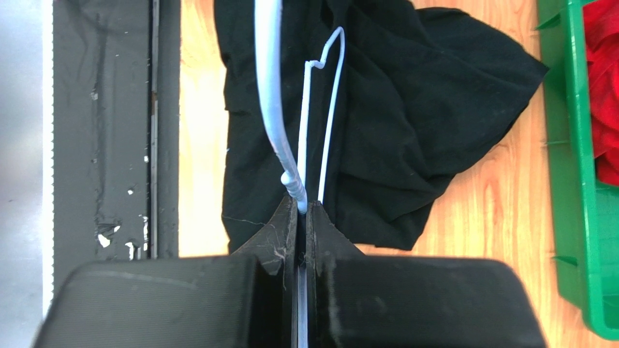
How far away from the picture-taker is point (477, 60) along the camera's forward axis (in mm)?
296

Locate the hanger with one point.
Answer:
(271, 102)

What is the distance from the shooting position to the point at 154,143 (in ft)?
1.228

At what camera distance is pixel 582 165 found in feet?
0.924

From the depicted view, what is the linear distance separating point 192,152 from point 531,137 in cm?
38.8

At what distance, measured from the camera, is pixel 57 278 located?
378 mm

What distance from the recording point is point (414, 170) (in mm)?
280

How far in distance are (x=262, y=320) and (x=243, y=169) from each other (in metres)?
0.297

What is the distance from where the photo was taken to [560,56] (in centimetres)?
30.6

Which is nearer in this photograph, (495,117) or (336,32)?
(495,117)

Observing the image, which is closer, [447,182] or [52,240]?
[447,182]

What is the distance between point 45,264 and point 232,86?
31.9 cm

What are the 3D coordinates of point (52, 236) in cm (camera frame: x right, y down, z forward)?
(-30.9, 7.8, 37.7)

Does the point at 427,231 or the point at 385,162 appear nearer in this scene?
the point at 385,162

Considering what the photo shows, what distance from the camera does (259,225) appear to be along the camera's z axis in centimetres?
33.1

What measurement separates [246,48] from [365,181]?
0.609ft

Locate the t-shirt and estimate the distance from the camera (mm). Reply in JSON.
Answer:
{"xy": [407, 108], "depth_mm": 297}

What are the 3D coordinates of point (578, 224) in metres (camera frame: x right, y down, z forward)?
(0.263, 0.049, 0.297)

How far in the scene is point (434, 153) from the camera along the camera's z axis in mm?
292
